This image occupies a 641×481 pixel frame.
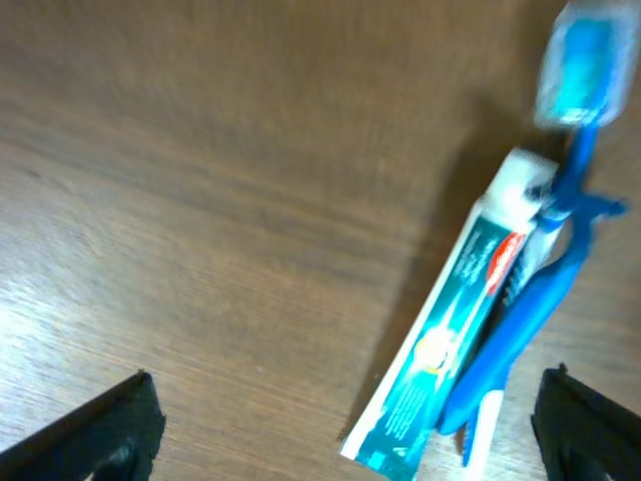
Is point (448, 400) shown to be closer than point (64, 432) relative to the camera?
No

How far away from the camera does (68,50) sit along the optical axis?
157mm

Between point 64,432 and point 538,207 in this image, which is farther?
point 538,207

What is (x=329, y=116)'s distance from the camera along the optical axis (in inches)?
6.13

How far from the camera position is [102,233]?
17.4 centimetres

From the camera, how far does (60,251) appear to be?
178mm

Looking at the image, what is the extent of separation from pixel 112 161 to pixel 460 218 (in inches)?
5.19

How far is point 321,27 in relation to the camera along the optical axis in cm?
14.8

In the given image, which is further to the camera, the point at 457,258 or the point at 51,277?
the point at 51,277

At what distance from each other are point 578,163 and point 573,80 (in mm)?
28

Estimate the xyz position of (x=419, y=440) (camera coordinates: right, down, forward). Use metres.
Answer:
(0.041, 0.082, 0.175)

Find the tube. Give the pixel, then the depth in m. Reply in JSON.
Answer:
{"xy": [457, 321], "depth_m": 0.153}

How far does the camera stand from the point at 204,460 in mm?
203

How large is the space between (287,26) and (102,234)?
0.106 meters

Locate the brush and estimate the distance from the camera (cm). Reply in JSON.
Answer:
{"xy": [550, 267], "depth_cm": 14.0}

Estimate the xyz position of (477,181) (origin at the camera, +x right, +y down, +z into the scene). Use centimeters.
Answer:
(5.8, -2.2, 15.7)

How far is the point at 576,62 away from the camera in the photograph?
132mm

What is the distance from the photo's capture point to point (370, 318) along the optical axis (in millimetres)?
176

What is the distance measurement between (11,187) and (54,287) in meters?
0.042
